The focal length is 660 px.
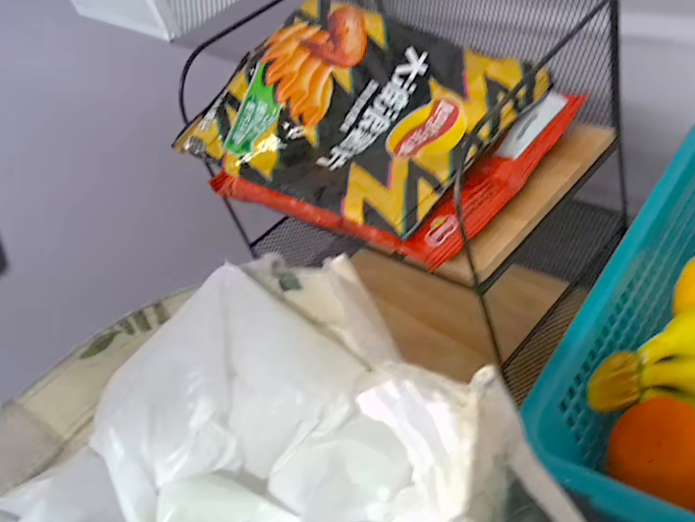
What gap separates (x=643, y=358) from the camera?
0.40 m

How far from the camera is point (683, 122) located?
563 mm

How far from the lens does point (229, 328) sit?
1.033ft

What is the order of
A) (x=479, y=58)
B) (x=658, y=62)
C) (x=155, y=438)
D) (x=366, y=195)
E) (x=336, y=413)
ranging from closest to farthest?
(x=336, y=413) < (x=155, y=438) < (x=366, y=195) < (x=479, y=58) < (x=658, y=62)

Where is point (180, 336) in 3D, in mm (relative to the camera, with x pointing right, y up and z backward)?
(-74, -35, -324)

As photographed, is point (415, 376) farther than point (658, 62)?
No

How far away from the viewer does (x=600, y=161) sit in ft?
1.42

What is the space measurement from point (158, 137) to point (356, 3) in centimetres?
22.6

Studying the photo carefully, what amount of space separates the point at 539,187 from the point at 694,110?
0.767 feet

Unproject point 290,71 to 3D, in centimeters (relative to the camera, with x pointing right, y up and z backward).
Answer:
(-3.5, 12.5, -51.2)

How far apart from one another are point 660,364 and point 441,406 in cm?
25.4

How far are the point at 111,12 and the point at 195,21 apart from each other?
74 mm

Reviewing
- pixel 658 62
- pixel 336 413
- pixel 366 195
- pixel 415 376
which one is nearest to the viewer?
pixel 415 376

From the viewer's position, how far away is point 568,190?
1.384 feet

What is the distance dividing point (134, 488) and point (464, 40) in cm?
36.6

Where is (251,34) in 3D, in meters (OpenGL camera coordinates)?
(-0.071, 0.169, -0.588)

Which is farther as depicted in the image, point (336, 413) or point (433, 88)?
point (433, 88)

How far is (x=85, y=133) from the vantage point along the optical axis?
24.98 inches

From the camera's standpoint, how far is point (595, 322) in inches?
15.97

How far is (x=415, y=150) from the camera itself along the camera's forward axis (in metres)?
0.44

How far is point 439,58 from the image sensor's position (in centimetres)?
48.8

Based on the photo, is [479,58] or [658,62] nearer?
[479,58]

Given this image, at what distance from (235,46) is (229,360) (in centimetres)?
34.7
